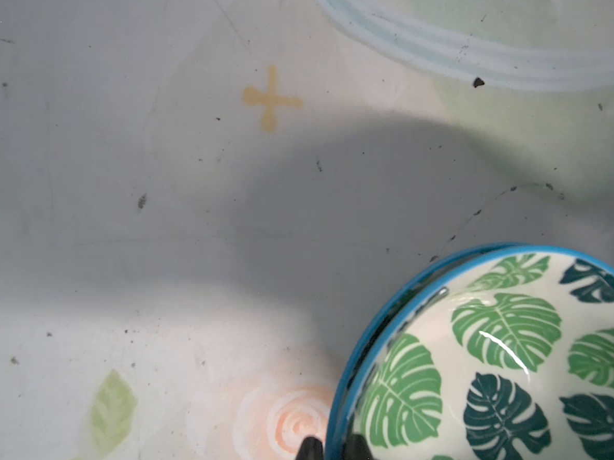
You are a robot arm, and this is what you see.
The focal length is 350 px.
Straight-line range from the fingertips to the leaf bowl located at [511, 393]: 9 cm.
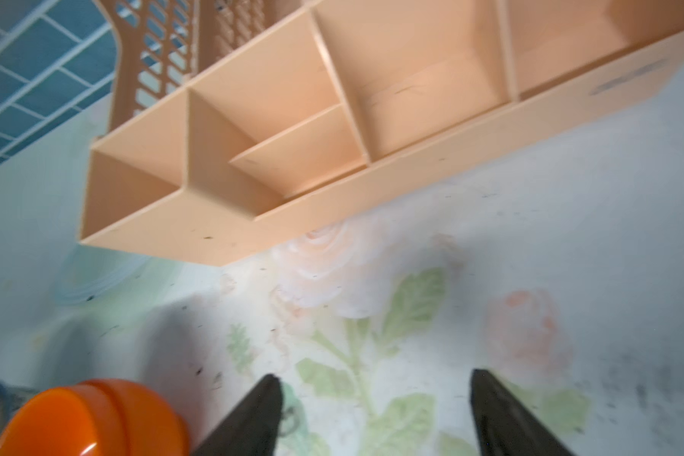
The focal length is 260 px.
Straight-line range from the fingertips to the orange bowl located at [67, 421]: 17 cm.
